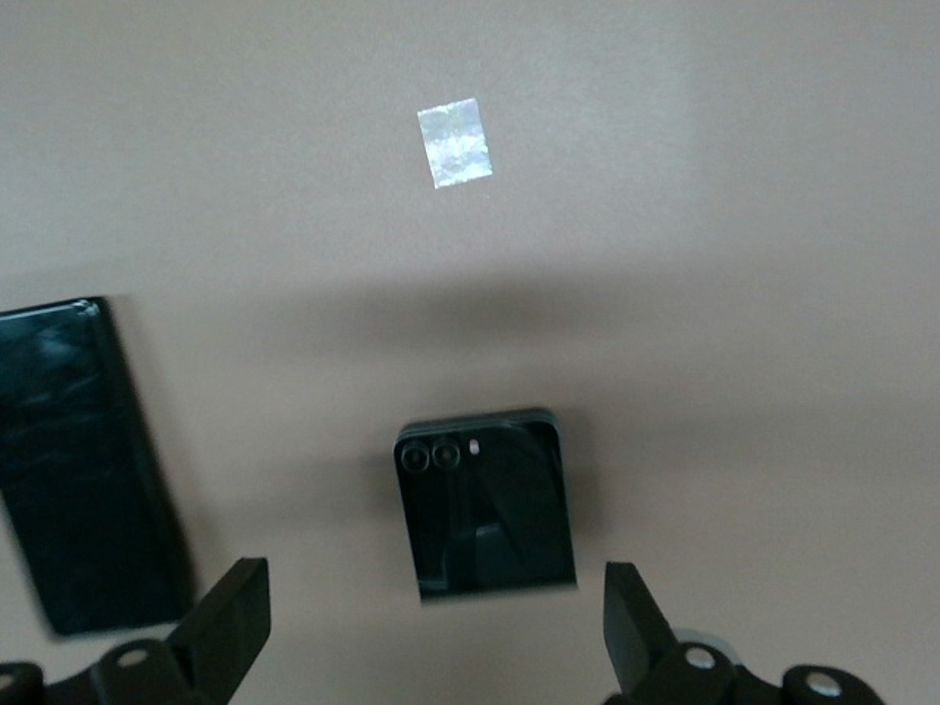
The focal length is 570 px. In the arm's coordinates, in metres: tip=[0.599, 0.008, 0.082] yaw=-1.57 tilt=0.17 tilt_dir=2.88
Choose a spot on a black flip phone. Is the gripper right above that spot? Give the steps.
Black flip phone: at (486, 505)
Going straight down, the gripper lands at: (457, 465)
Offset right in the picture ≈ 0.012 m
Offset up in the picture ≈ -0.018 m
Picture right, in the arm's axes = (cos(yaw), sin(yaw)) = (cos(-1.57), sin(-1.57)) = (0.001, -1.000)
Picture up, in the arm's axes = (-sin(yaw), cos(yaw)) = (1.000, 0.001)
Move = offset right × picture right + offset up × picture up = 0.012 × (0.001, -1.000) + (-0.018) × (1.000, 0.001) = (-0.018, -0.012) m
New position = tip + move = (0.599, 0.008) + (-0.018, -0.012) = (0.581, -0.004) m
Length of the move = √((-0.018)² + (-0.012)²) = 0.022 m
Lined up (within 0.02 m)? 0.022 ≥ 0.02, so no
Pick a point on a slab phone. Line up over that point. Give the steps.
Slab phone: at (85, 458)
Going straight down, the gripper lands at: (457, 465)
Offset right in the picture ≈ -0.168 m
Offset up in the picture ≈ -0.002 m
Picture right, in the arm's axes = (cos(yaw), sin(yaw)) = (cos(-1.57), sin(-1.57)) = (0.001, -1.000)
Picture up, in the arm's axes = (-sin(yaw), cos(yaw)) = (1.000, 0.001)
Move = offset right × picture right + offset up × picture up = -0.168 × (0.001, -1.000) + (-0.002) × (1.000, 0.001) = (-0.002, 0.168) m
New position = tip + move = (0.599, 0.008) + (-0.002, 0.168) = (0.597, 0.176) m
Length of the move = √((-0.002)² + 0.168²) = 0.168 m
Lined up before moving (within 0.02 m)? 0.168 ≥ 0.02, so no
